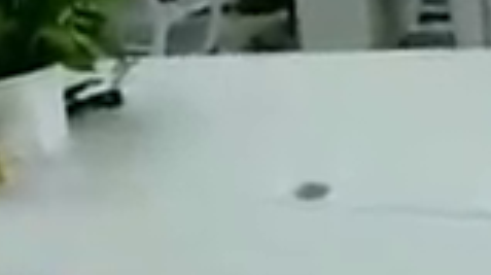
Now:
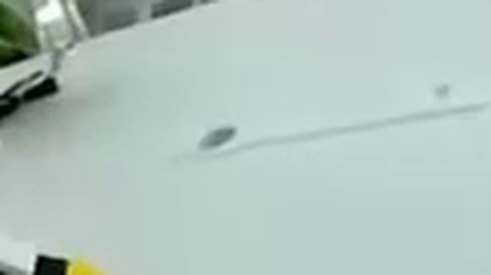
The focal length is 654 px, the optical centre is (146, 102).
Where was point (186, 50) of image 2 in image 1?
[257, 97]
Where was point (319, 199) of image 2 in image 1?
[414, 262]
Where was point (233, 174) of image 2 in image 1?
[331, 226]
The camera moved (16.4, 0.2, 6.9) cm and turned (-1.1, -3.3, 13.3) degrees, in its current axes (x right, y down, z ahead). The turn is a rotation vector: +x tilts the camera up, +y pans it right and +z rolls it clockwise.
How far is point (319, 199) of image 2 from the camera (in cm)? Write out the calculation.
In image 1: (414, 262)
Lens distortion: too large to triangulate
Estimated depth ≈ 43.0 cm
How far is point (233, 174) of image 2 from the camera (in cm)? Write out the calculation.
In image 1: (331, 226)
Lens distortion: too large to triangulate
Estimated depth ≈ 52.4 cm
